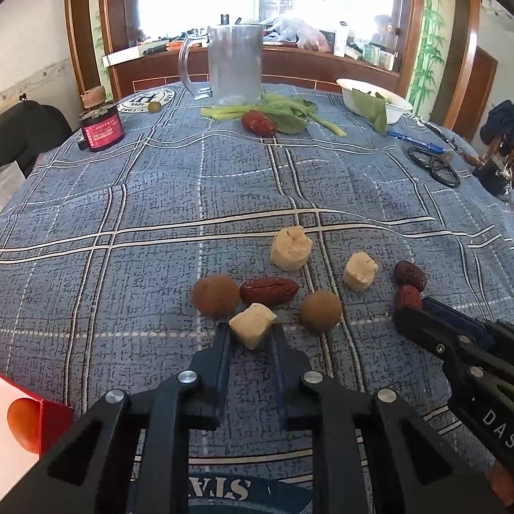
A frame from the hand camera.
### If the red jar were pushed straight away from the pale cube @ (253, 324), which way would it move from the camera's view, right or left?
left

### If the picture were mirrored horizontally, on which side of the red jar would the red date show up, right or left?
left

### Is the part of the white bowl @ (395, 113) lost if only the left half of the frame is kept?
yes

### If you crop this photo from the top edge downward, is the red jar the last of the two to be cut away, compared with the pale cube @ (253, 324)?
no

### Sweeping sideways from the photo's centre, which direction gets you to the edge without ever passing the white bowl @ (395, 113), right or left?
left

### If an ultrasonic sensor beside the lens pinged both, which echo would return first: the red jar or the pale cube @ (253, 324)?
the pale cube

